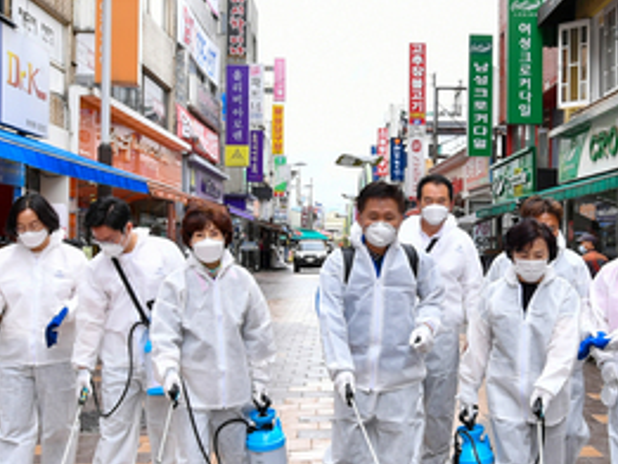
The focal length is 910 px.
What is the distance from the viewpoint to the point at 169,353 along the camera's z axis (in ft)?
15.5

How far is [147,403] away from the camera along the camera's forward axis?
537 cm

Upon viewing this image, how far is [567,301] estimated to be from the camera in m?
4.50

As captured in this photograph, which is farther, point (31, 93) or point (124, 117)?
point (124, 117)

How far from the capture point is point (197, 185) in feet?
114

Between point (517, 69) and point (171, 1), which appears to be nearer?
point (517, 69)

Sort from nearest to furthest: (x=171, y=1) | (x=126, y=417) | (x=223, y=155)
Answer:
(x=126, y=417), (x=171, y=1), (x=223, y=155)

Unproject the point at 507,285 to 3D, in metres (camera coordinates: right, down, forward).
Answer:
(1.02, 0.27, 4.60)

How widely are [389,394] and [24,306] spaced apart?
236 centimetres

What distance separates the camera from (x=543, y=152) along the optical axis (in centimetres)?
2613

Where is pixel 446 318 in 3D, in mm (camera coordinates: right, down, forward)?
(856, 537, 5610)

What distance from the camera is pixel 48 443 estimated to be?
19.1 ft

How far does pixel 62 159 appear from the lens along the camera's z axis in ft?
40.3

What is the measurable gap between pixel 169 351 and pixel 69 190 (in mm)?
14309

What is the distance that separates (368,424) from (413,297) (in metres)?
0.69

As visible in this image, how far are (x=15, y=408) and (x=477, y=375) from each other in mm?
2753

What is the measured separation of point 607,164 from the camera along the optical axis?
58.5ft

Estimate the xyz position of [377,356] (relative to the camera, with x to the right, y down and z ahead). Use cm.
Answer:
(35, 62, 455)

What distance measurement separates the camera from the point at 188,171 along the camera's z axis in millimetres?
32586

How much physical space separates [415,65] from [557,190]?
28516 millimetres

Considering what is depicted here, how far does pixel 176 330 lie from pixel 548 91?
2193 centimetres

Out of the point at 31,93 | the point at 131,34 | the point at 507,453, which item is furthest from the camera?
the point at 131,34

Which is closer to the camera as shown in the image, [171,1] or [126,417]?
[126,417]
